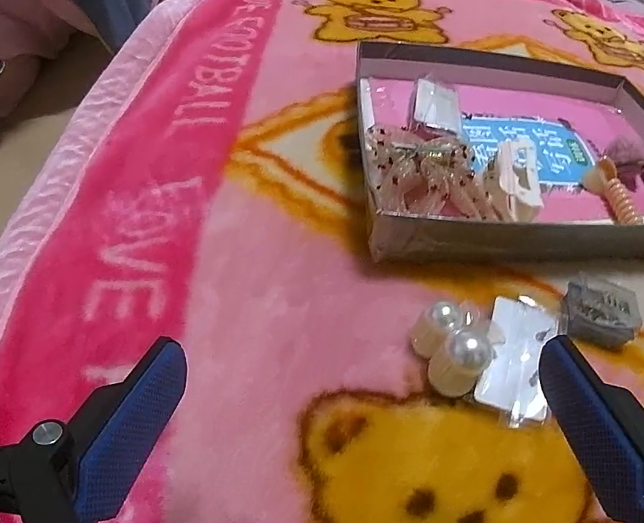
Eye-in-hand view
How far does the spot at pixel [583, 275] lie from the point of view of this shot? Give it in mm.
Depth: 246 mm.
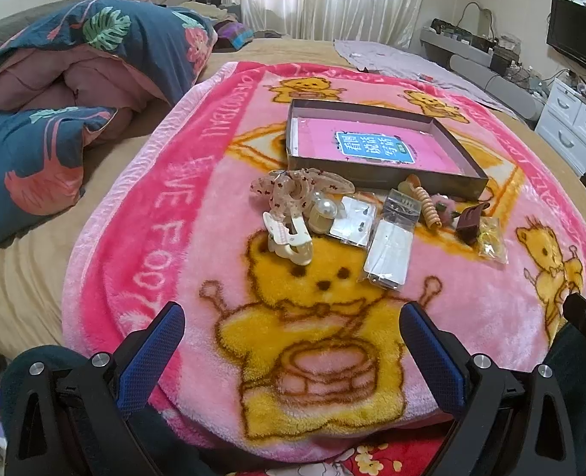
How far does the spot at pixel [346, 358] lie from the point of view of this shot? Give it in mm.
Depth: 196 mm.
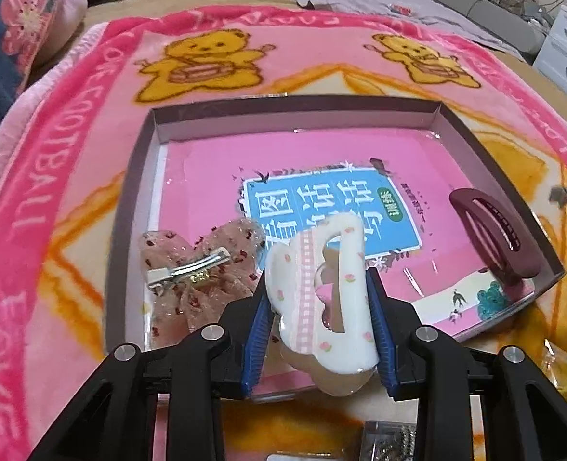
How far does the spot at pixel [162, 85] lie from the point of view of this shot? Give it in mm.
Depth: 315 mm.
